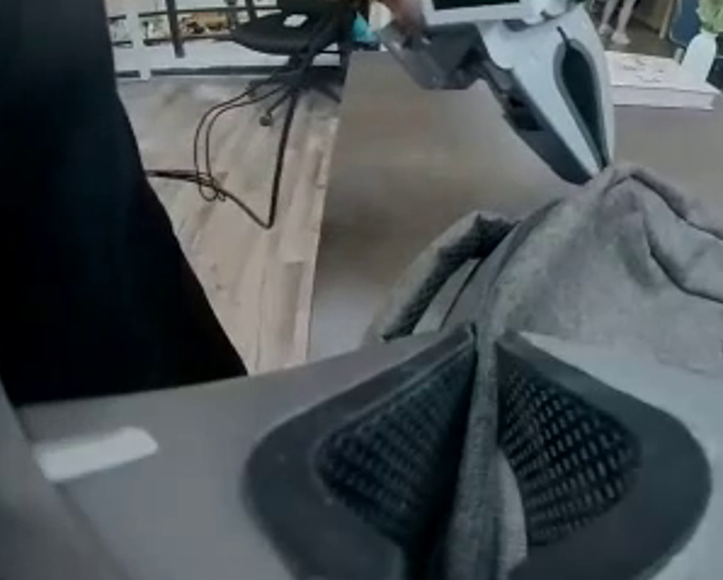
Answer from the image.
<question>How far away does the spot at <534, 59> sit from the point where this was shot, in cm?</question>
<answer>approx. 15.0 cm</answer>
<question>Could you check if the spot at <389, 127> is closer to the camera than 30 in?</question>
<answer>yes</answer>
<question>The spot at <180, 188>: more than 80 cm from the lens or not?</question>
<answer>yes</answer>
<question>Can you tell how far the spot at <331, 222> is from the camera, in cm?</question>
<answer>approx. 32.2 cm</answer>
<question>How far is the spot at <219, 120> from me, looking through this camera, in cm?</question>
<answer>approx. 179.8 cm</answer>
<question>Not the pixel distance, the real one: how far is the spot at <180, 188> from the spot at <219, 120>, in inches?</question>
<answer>approx. 20.5 in</answer>
